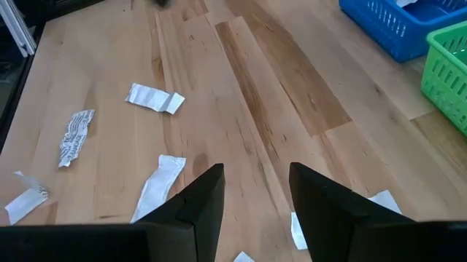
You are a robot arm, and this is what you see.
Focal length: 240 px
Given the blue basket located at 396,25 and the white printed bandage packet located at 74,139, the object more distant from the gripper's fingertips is the white printed bandage packet.
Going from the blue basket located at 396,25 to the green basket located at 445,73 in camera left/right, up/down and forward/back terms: 0.5 inches to the right, 2.2 inches down and 1.5 inches back.
